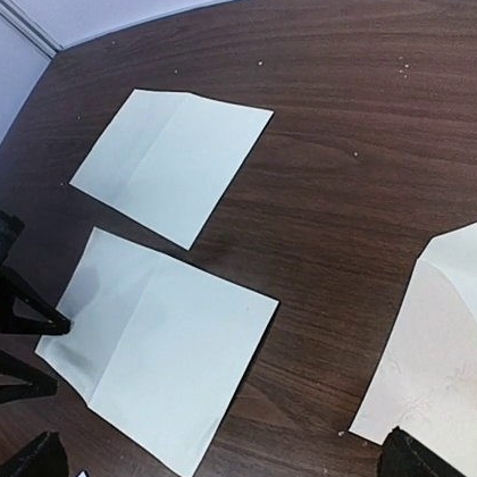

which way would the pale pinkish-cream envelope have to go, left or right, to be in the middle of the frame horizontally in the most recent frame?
left
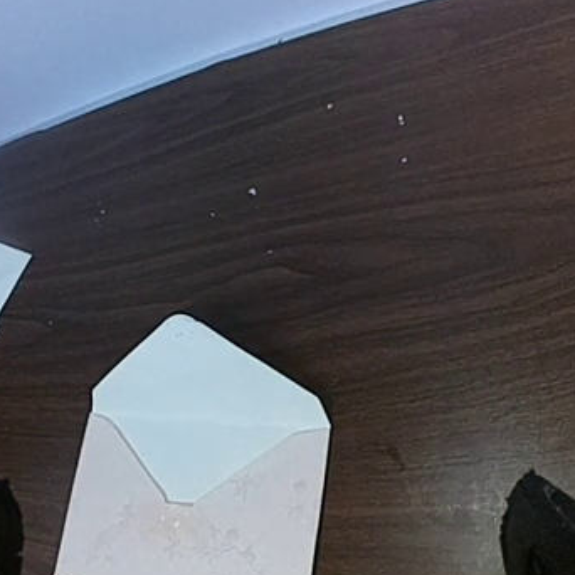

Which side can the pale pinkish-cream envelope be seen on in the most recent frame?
left
